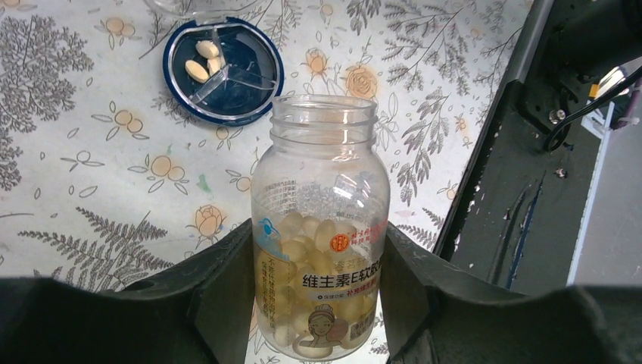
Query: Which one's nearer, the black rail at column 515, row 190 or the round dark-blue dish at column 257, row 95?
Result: The round dark-blue dish is the nearer one.
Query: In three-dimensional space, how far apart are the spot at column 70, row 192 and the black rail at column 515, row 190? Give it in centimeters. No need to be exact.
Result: I'd say 33 cm.
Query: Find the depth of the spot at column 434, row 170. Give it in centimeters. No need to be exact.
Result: Approximately 27 cm.
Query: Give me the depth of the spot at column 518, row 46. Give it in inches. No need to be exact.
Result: I'd estimate 13 in.
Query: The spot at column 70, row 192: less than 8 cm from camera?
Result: Nope.
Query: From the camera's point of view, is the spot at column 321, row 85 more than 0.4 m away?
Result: Nope.
